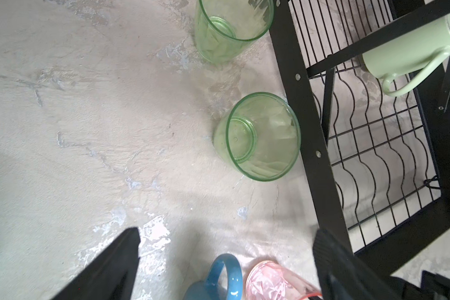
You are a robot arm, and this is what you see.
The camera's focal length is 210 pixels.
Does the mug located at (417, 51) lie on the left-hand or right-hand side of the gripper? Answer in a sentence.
To bring the tool in line with the mug located at (417, 51), nudge it right.
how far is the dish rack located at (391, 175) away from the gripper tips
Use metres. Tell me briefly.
Distance from the fingertips to the dish rack: 0.400 meters.
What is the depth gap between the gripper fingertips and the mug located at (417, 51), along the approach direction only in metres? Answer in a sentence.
The approach-axis offset between the TCP and the mug located at (417, 51) is 0.239 meters.
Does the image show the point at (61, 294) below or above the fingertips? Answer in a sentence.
In the image, the point at (61, 294) is below the fingertips.
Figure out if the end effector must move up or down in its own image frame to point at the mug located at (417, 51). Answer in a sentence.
In my own camera frame, to point at the mug located at (417, 51) I have to go up.
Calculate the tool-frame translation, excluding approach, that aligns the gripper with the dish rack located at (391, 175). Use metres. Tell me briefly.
The gripper should go 0.288 meters right and 0.158 meters down.
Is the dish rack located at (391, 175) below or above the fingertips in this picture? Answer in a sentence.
In the picture, the dish rack located at (391, 175) is above the fingertips.
